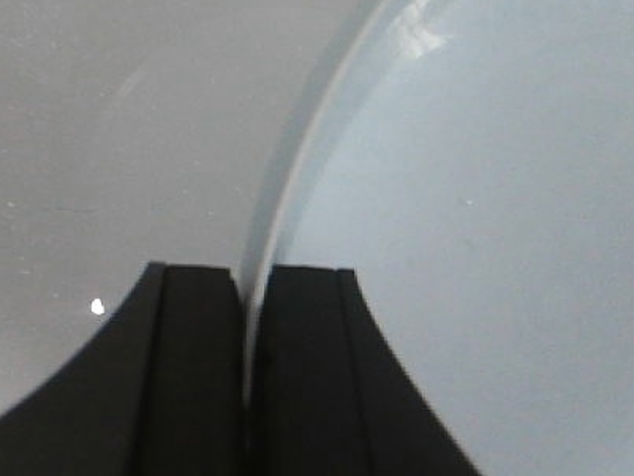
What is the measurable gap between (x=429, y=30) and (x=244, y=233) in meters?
0.108

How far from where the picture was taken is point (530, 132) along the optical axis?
15.7 cm

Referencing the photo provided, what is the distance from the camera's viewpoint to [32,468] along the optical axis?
0.230ft

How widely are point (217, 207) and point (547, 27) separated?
112 millimetres

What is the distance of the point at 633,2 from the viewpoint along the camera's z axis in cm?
15.9

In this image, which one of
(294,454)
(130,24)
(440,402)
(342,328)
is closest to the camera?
(294,454)

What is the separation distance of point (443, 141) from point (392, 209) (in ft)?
0.053

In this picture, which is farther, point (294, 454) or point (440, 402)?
point (440, 402)

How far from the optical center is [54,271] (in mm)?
212

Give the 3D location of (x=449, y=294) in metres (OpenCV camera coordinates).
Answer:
(0.026, 0.011, 0.160)

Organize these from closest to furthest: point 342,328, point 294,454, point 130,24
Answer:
point 294,454 < point 342,328 < point 130,24

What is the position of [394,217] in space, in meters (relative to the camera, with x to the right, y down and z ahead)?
(0.015, -0.004, 0.148)

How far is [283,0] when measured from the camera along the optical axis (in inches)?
9.02

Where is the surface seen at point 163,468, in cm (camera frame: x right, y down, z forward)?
(-1.5, 2.2, 7.6)

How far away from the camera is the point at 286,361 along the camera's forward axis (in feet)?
0.309

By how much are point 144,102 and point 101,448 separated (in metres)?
0.156

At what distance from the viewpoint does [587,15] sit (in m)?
0.155

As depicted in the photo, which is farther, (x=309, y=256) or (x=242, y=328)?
(x=309, y=256)

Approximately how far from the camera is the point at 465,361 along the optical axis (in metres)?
0.167

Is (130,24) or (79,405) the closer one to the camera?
(79,405)

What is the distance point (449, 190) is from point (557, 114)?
0.093ft

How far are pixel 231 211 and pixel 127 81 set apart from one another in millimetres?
49

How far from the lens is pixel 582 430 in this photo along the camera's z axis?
189 mm
